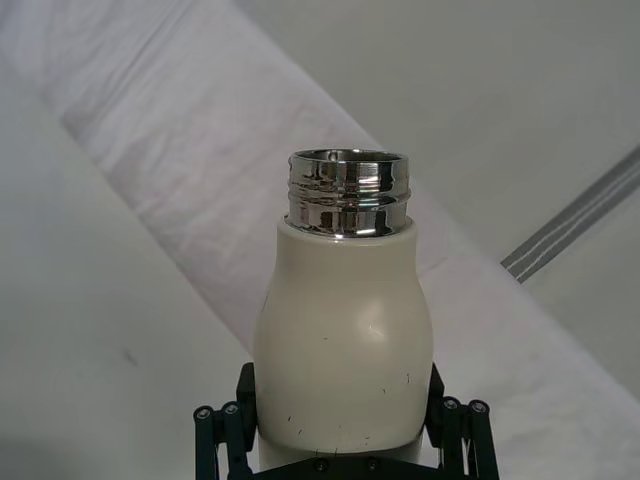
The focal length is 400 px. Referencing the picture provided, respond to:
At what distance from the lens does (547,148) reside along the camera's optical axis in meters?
0.690

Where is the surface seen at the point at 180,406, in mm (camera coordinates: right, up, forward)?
(-138, -153, 374)

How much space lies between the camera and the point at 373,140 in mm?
534

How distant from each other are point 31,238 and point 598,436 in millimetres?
669

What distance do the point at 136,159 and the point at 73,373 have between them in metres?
0.412

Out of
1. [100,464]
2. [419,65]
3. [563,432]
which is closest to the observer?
[100,464]

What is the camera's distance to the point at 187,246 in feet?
2.018

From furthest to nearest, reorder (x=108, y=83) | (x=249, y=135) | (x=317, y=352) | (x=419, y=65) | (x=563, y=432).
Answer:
1. (x=419, y=65)
2. (x=108, y=83)
3. (x=249, y=135)
4. (x=563, y=432)
5. (x=317, y=352)

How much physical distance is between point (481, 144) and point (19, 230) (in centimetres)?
70.3

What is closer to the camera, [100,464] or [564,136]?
[100,464]

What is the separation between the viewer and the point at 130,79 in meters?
0.633

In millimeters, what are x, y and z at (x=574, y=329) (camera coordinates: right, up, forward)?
(432, -144, 675)

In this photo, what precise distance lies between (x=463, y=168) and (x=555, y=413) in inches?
17.12

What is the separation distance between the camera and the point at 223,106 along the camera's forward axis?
58.9 centimetres

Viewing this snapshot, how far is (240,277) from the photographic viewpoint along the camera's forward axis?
0.590 metres

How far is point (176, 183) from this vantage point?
61.7 centimetres

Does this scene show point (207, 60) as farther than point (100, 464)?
Yes

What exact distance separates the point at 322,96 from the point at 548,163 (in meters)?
0.426

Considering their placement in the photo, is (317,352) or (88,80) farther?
(88,80)

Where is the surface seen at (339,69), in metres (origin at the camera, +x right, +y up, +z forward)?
(0.030, 0.359, 0.796)

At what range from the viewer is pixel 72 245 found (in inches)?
16.81

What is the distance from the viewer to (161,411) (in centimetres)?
35.6

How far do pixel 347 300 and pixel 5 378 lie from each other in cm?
29.7
